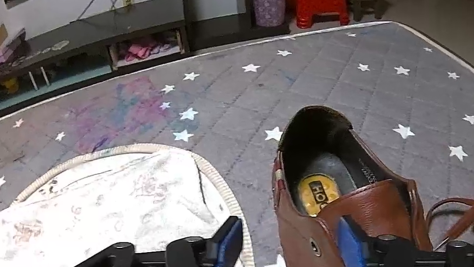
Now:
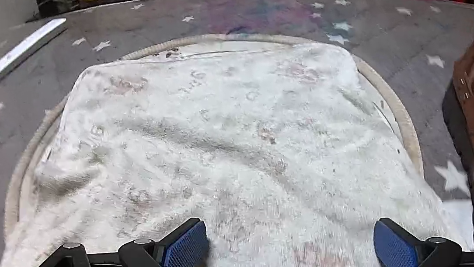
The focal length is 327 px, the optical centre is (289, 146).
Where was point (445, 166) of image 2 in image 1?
[274, 262]
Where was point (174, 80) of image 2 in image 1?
[60, 219]
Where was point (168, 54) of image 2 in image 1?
[50, 188]
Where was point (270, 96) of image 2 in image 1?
[131, 223]
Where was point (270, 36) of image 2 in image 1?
[126, 148]
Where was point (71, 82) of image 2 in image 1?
out of view
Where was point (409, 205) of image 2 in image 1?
out of view
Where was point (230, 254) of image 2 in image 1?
out of view
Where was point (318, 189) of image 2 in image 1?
out of view
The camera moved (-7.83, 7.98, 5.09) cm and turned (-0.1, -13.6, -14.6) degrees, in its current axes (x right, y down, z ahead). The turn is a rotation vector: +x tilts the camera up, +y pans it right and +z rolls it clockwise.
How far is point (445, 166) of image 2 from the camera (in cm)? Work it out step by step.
In image 1: (274, 262)
Lens distortion: too large to triangulate
Depth by eye ≈ 19.6 cm
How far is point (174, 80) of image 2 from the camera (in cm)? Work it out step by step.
In image 1: (60, 219)
Lens distortion: too large to triangulate
Depth by eye ≈ 27.0 cm
